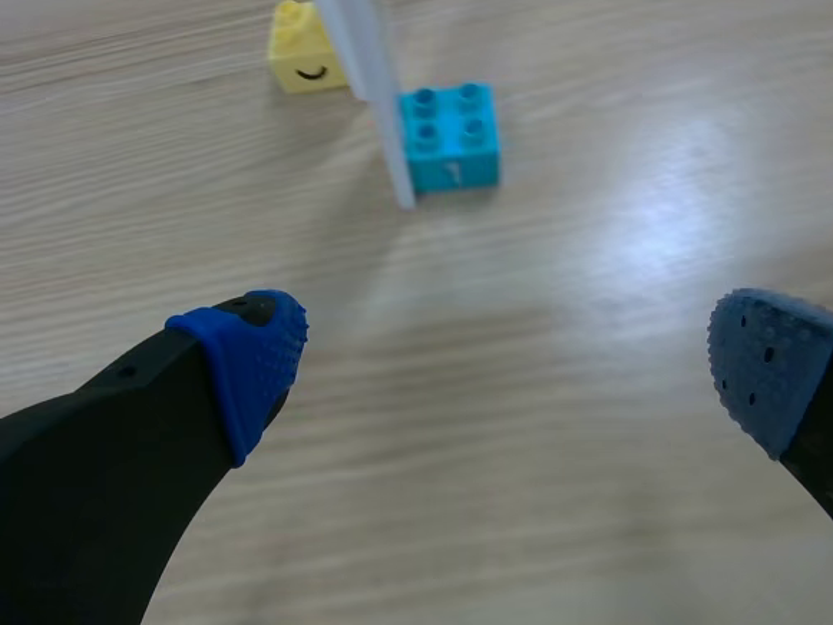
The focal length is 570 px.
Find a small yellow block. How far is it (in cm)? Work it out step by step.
Pixel: (301, 55)
Opposite edges: (279, 5), (316, 90)
Size in the image = sqrt((316 - 279)^2 + (90 - 5)^2) = 93 px
Actual size ≈ 3.9 cm
Depth = focal length * actual size / size in the image = 570 * 3.9 / 93 = 23.9 cm
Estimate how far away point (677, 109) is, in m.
0.21
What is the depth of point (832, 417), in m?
0.08
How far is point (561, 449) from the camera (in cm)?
16.9
